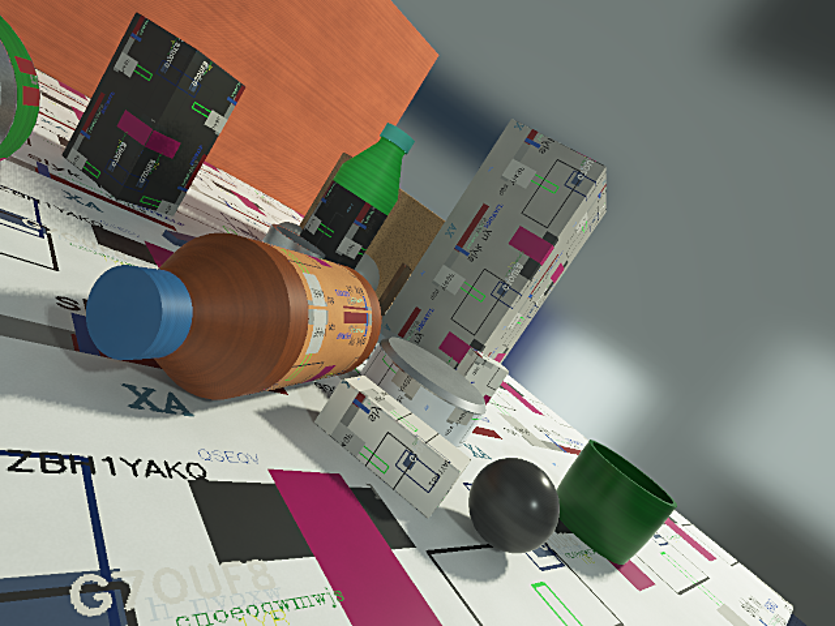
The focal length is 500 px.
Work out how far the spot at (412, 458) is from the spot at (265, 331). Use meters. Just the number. 0.09
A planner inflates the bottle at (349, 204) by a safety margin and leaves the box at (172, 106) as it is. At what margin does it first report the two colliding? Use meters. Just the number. 0.10
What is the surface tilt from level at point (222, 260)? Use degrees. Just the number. 35
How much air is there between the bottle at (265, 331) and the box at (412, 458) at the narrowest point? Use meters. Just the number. 0.01
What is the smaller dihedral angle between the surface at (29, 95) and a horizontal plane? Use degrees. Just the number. 68
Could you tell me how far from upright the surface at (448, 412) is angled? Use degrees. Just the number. 0
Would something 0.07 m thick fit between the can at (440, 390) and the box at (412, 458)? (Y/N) N
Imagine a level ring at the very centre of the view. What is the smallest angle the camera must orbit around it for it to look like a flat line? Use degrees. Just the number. 8
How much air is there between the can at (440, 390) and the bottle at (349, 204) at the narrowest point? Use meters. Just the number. 0.12
